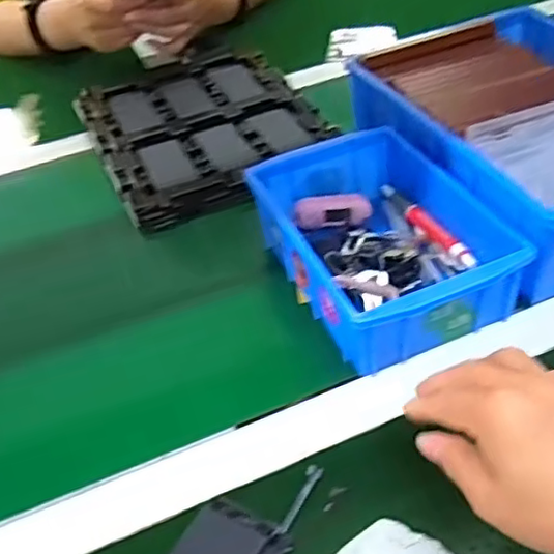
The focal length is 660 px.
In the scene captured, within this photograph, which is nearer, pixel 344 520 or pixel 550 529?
pixel 550 529

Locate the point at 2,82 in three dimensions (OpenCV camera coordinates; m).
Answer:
(-0.334, -0.235, 0.848)

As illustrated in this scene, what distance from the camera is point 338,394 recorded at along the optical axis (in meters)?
0.43

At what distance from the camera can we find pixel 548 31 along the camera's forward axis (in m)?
0.61

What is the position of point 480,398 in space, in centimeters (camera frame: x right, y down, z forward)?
(9.9, 5.9, 31.0)

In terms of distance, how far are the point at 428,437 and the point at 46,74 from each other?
718mm

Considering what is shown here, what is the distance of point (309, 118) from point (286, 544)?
448 mm

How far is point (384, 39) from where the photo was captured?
81.9 centimetres

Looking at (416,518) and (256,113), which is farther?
(256,113)

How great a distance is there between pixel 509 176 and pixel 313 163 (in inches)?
6.41

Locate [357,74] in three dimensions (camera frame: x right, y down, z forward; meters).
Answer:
(0.071, -0.175, 0.587)

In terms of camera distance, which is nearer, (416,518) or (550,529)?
(550,529)

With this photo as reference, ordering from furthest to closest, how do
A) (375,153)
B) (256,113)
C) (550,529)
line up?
(256,113)
(375,153)
(550,529)

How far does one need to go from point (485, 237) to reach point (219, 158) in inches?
11.02

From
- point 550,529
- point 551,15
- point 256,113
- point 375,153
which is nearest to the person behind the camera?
point 550,529

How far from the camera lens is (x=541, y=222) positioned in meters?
0.42

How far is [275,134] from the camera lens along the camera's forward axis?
66.0 centimetres

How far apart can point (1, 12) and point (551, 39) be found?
25.47 inches

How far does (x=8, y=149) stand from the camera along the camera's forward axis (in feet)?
2.36

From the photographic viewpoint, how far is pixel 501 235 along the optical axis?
453 millimetres

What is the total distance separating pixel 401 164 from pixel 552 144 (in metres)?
0.12

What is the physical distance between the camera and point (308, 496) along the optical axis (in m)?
0.36

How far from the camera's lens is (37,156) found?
708 mm
